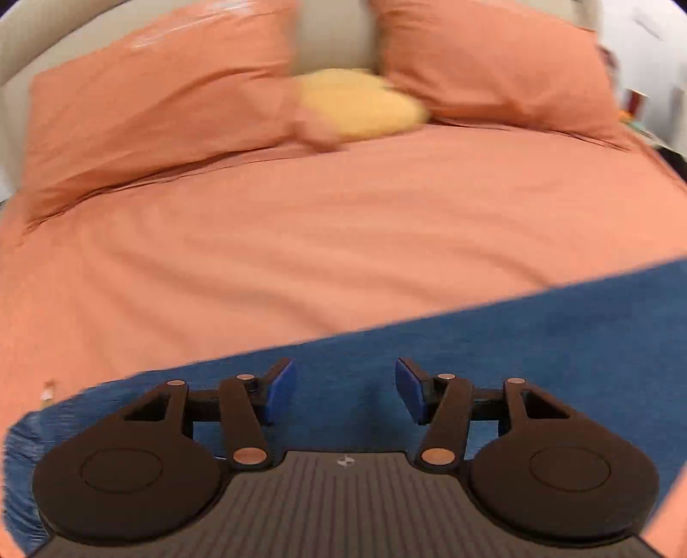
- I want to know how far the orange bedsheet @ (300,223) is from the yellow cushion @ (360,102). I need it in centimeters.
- 27.8cm
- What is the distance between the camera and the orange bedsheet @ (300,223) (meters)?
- 0.335m
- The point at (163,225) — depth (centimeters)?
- 35.9cm
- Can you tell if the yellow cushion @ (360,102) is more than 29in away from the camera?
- nope
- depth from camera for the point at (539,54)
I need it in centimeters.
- 42.0cm
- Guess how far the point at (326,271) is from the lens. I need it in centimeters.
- 28.7cm
